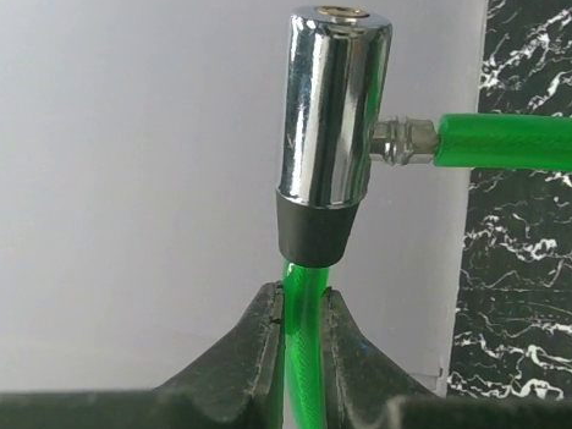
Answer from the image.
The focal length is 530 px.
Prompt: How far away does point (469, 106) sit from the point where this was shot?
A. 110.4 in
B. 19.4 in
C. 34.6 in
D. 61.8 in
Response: C.

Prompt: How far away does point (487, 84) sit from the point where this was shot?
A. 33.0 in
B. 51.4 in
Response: A.

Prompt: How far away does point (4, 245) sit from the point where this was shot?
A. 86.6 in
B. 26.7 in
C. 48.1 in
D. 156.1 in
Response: B.

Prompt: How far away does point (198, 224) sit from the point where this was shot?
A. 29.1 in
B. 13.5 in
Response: A.

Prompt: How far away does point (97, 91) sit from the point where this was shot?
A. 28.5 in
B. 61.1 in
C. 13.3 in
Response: A.

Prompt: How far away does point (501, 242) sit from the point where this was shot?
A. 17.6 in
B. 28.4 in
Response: B.

